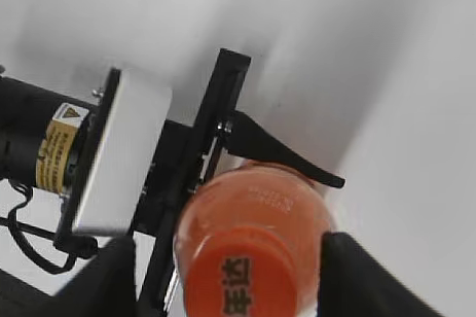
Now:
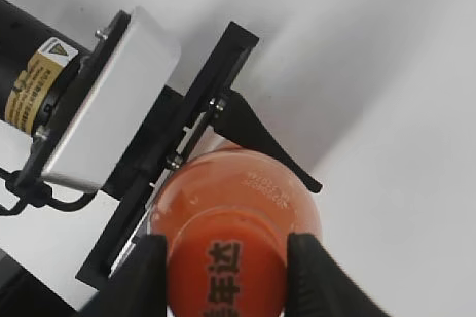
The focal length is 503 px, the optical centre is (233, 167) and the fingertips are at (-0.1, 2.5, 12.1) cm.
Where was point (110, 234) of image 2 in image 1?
[155, 269]
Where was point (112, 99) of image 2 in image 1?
[118, 148]
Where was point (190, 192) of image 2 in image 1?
[202, 217]
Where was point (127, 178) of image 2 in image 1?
[156, 215]
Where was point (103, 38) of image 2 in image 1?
[100, 96]
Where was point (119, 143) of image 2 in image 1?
[134, 186]
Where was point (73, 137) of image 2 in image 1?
[91, 191]
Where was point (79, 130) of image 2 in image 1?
[95, 183]
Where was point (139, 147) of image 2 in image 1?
[158, 184]
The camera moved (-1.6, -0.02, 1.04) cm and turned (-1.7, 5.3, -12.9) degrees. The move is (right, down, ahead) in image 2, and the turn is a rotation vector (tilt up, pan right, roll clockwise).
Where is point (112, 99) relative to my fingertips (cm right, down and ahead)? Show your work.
In image 1: (118, 148)
Lens distortion: small
With the camera's turn undone = (118, 148) rotated by (1.7, -5.3, 12.9) degrees = (77, 101)
Parallax in x = 77 - 112 = -35 px
Pixels from centre = 77 - 233 = -156 px
Depth = (focal length * move right - pixels from centre * move ahead) / parallax = (503 * (-1.6) - (-156) * 1.04) / (-35) = (-804.8 - (-162.24)) / (-35) = -642.56 / (-35) = 18.4 cm
Right of the camera = (x - centre x) * depth / focal length = (112 - 233) * 18.4 / 503 = -4.4 cm
Down from the camera = (y - centre y) * depth / focal length = (99 - 167) * 18.4 / 503 = -2.5 cm
From the fingertips = (right, down, depth) - fingertips = (-4.4, -2.5, 18.4) - (-0.1, 2.5, 12.1) = (-4.3, -5.0, 6.3) cm
Between the fingers? no
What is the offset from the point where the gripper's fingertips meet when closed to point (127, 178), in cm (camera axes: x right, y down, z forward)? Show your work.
In image 1: (156, 215)
Lens distortion: small
With the camera's turn undone = (156, 215) rotated by (1.7, -5.3, 12.9) degrees = (101, 177)
Parallax in x = 101 - 127 = -26 px
Pixels from centre = 101 - 233 = -132 px
Depth = (focal length * move right - pixels from centre * move ahead) / parallax = (503 * (-1.6) - (-132) * 1.04) / (-26) = (-804.8 - (-137.28)) / (-26) = -667.52 / (-26) = 25.7 cm
Right of the camera = (x - centre x) * depth / focal length = (127 - 233) * 25.7 / 503 = -5.4 cm
Down from the camera = (y - centre y) * depth / focal length = (178 - 167) * 25.7 / 503 = 0.6 cm
From the fingertips = (right, down, depth) - fingertips = (-5.4, 0.6, 25.7) - (-0.1, 2.5, 12.1) = (-5.3, -1.9, 13.6) cm
Between the fingers? no
